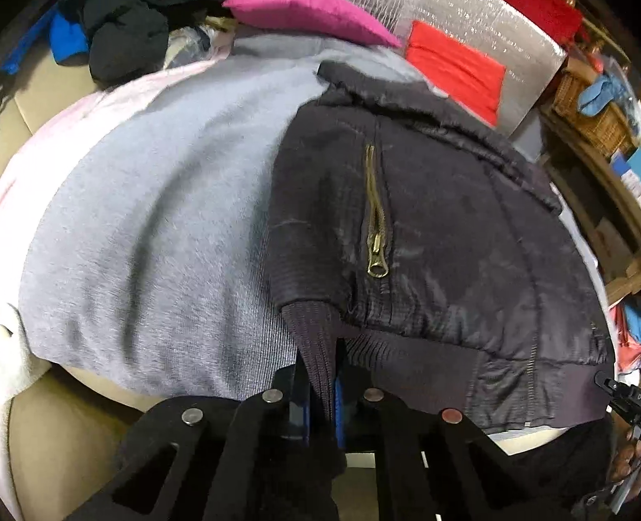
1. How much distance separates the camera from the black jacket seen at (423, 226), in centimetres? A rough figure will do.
Close to 18 cm.
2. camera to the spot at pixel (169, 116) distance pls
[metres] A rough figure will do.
Close to 0.23 m.
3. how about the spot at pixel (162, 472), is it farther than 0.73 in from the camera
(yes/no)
yes
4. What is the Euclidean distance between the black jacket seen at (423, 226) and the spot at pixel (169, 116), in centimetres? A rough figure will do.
About 30 cm, straight-line.
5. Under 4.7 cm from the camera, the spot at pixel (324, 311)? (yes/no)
no
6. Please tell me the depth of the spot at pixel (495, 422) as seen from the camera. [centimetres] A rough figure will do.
Depth: 14 cm.
